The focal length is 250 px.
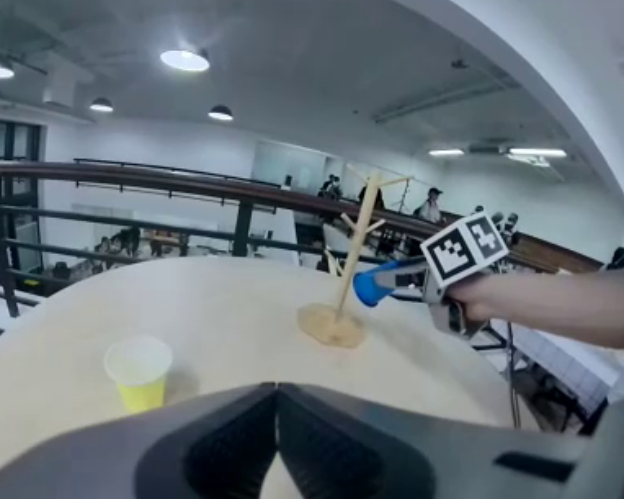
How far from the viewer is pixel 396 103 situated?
504.7 cm

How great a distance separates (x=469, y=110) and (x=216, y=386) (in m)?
5.876

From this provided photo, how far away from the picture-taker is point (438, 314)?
14.29 inches

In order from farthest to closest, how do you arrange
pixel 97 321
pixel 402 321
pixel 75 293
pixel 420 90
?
pixel 420 90 → pixel 402 321 → pixel 75 293 → pixel 97 321

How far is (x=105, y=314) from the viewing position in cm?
34.0

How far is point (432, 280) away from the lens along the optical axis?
36.6 centimetres

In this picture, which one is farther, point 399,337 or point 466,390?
point 399,337

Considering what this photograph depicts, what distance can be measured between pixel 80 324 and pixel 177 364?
19.4 centimetres

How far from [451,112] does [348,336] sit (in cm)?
578.7

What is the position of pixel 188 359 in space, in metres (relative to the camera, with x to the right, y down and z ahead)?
(-0.184, 0.166, 0.322)

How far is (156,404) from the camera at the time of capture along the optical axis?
216mm

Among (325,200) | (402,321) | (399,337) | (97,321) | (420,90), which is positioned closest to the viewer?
(97,321)

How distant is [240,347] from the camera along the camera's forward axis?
38.3 centimetres

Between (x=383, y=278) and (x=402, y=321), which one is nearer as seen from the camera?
(x=383, y=278)

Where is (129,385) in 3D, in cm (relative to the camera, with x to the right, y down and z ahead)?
(-17.1, 12.9, 17.6)

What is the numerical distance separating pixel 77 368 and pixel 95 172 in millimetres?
935

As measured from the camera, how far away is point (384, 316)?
2.105 ft

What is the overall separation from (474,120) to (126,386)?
6.299m

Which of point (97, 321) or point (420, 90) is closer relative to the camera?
point (97, 321)

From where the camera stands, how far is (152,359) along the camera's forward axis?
22.0 cm

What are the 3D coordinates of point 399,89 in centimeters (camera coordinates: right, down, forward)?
(178.4, -316.1, 438.9)

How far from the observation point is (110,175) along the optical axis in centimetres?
79.4

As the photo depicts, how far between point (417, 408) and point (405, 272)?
222 mm
